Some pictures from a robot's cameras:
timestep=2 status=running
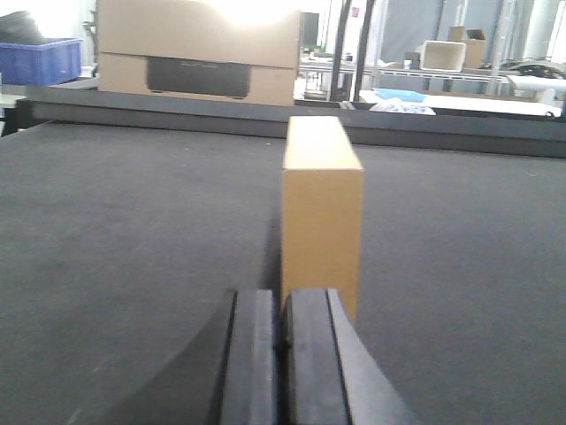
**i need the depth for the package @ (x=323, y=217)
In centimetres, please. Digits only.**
29

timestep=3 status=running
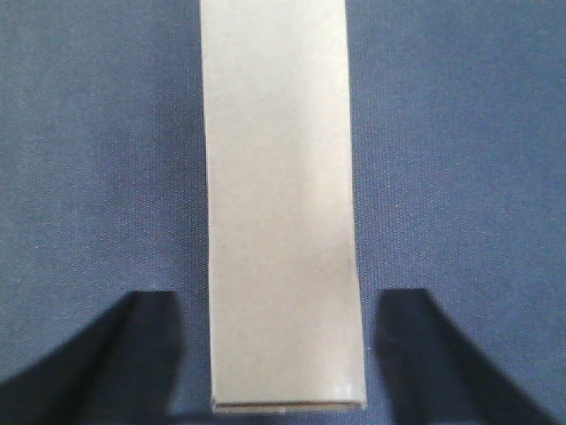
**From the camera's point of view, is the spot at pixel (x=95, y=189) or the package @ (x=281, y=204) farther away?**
spot at pixel (x=95, y=189)

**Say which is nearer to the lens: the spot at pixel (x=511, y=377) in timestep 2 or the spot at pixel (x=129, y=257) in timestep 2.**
spot at pixel (x=511, y=377) in timestep 2

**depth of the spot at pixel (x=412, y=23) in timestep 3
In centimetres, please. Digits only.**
31

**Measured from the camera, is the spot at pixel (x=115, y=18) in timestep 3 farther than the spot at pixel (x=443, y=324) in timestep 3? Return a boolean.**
true

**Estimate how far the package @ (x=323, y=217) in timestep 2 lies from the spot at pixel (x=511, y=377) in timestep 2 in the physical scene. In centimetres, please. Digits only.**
20

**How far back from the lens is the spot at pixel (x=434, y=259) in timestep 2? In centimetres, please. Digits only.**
51

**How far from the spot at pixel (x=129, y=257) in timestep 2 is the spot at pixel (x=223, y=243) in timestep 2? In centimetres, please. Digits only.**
10

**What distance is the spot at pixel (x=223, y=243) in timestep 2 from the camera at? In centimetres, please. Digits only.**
51

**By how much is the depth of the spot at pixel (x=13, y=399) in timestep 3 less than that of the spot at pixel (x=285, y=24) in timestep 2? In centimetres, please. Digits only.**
94

